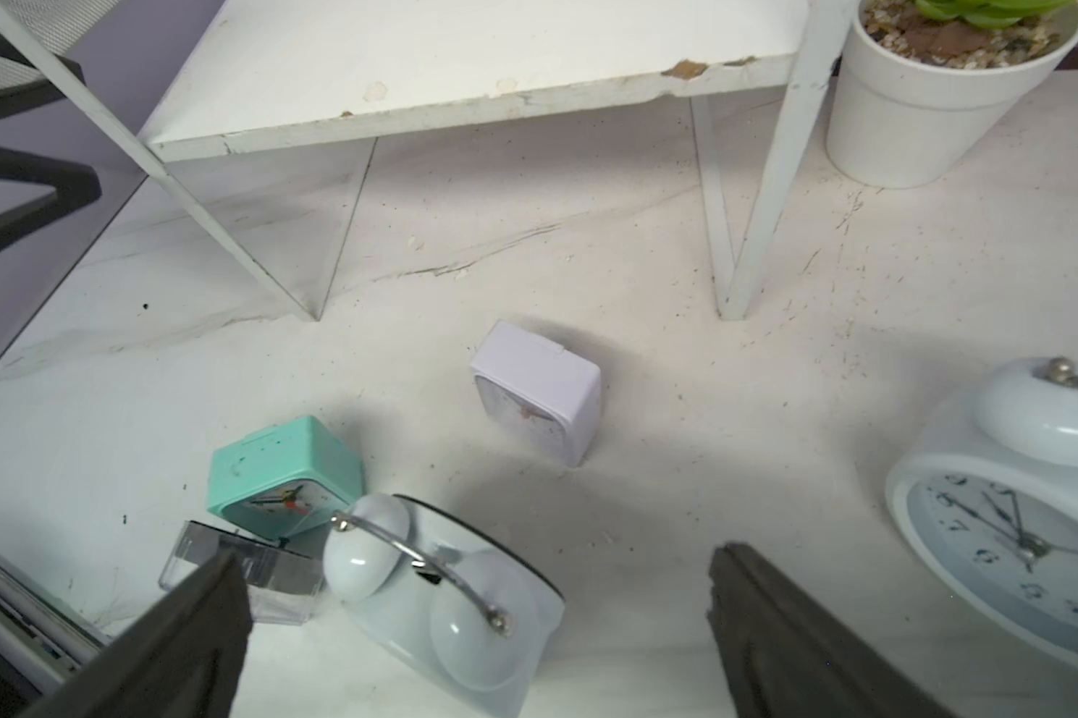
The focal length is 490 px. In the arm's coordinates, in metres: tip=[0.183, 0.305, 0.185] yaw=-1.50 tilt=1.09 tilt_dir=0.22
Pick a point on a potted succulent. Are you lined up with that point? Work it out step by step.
Potted succulent: pixel (973, 21)
Going straight down, the gripper lands at: (578, 623)
Error right in the picture ~ 0.223 m
Error up in the picture ~ 0.225 m
Picture right, in the arm's axes = (cos(yaw), sin(yaw)) = (cos(-1.50), sin(-1.50)) = (0.071, -0.997)
Picture up, in the arm's axes = (-sin(yaw), cos(yaw)) = (0.997, 0.071)
Move = error right * picture right + error up * picture up = 0.223 * (0.071, -0.997) + 0.225 * (0.997, 0.071) = (0.240, -0.206) m
New position = tip + move = (0.183, 0.305) + (0.240, -0.206) = (0.423, 0.099) m
Length of the move = sqrt(0.240**2 + (-0.206)**2) = 0.316 m
Lined up (within 0.02 m)? 0.316 >= 0.02, so no
